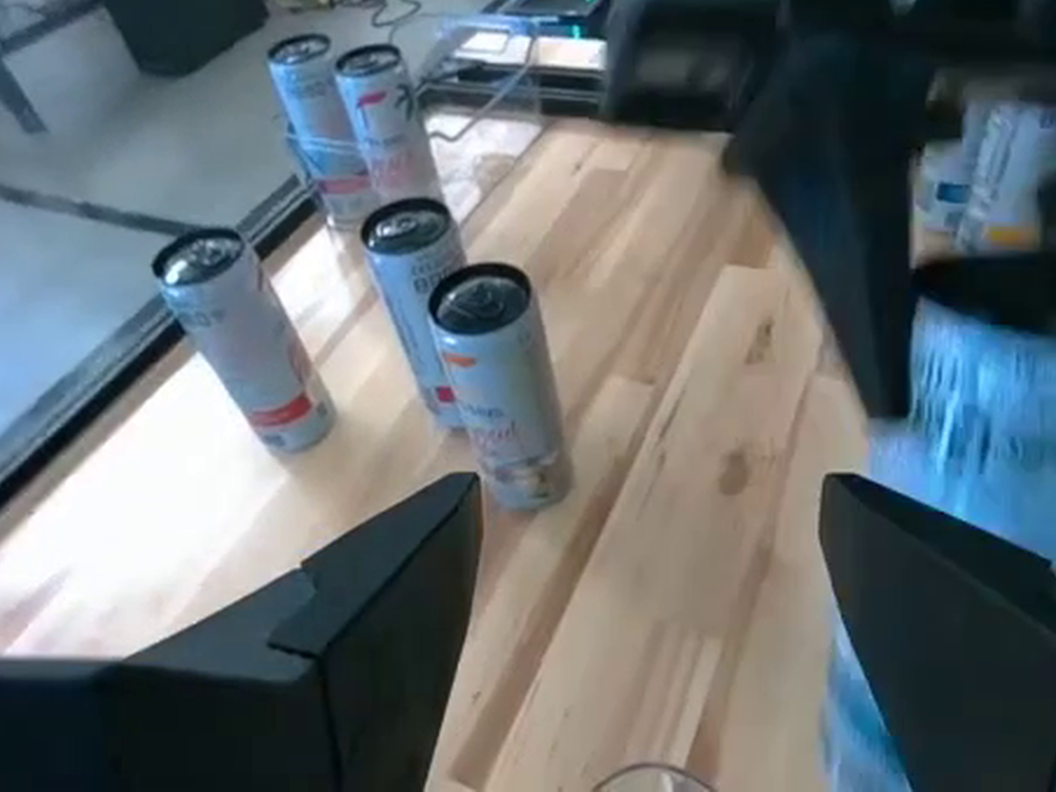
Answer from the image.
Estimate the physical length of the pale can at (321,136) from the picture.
approx. 16.0 cm
